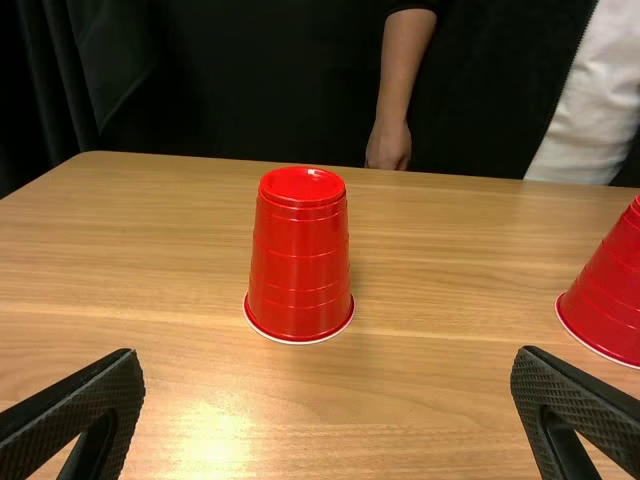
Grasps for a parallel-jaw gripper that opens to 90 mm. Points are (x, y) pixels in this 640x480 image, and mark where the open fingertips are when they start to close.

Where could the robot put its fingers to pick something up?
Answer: [[240, 223], [360, 227]]

